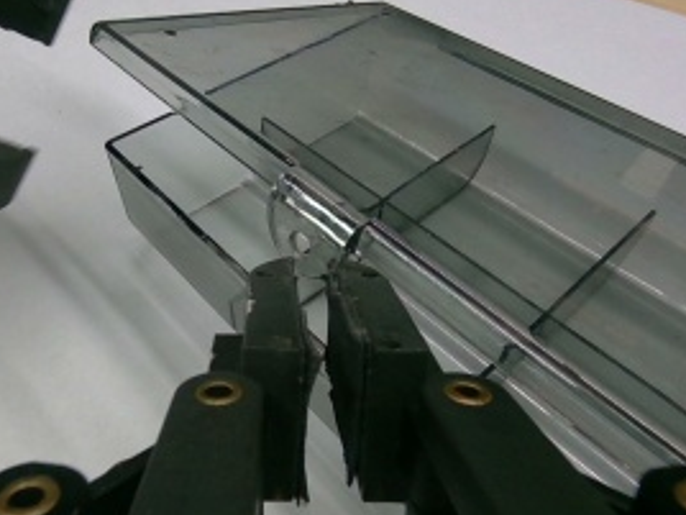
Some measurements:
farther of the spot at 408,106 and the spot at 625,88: spot at 625,88
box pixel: 492,224
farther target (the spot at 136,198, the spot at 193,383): spot at 136,198
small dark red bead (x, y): Not in this picture.
